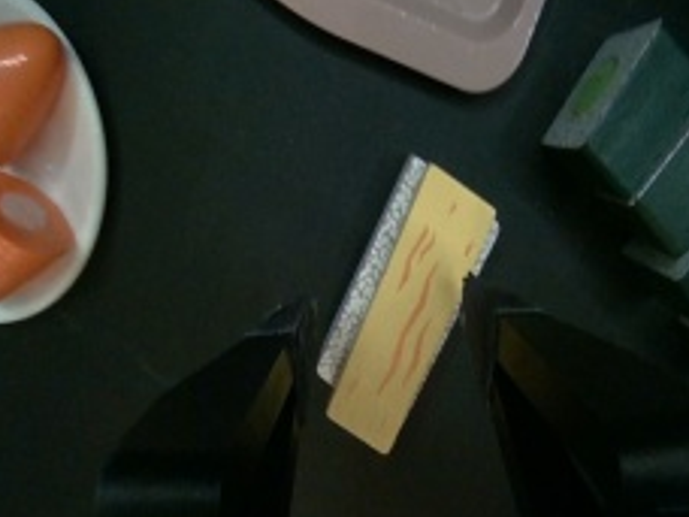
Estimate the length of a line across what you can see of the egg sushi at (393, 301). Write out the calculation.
Actual size ≈ 3.3 cm
Edge pixels: (354, 282), (449, 329)
Size in the image = √((449 − 354)² + (329 − 282)²) = 106 px
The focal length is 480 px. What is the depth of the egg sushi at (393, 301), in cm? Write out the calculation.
Depth = focal length × actual size ÷ size in the image = 480 × 3.3 ÷ 106 = 14.9 cm
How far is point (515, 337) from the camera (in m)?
0.11
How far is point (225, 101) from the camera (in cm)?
17.3
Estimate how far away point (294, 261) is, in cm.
18.0
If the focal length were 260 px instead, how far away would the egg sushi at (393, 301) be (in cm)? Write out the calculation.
Depth = focal length × actual size ÷ size in the image = 260 × 3.3 ÷ 106 = 8.1 cm
